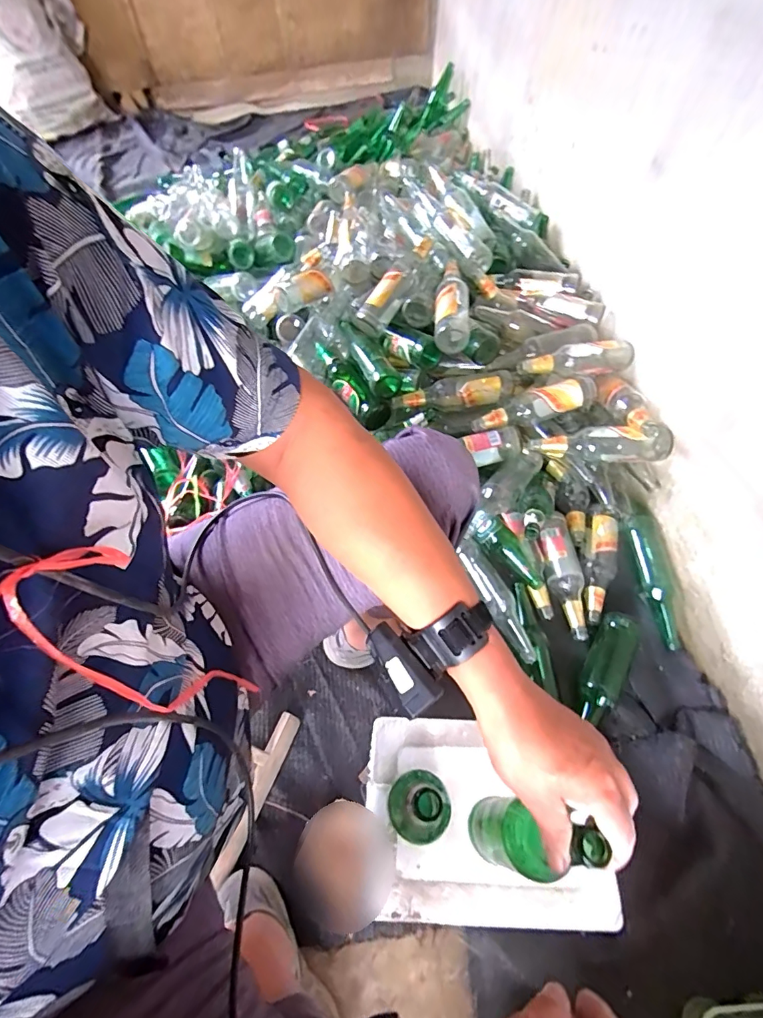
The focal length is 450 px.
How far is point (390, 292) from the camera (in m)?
0.980
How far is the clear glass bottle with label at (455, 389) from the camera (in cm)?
98.6
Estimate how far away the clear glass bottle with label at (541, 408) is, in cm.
94.7
